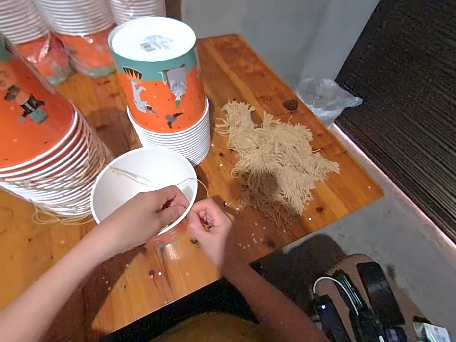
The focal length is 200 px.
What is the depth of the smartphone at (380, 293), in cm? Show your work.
Edge pixels: (365, 262), (394, 325)
True span across the line of sight ~ 22.4 cm
Apparent span = sqrt((394 - 365)**2 + (325 - 262)**2) = 69 px
Depth = focal length * true span / apparent span = 200 * 22.4 / 69 = 64.9 cm
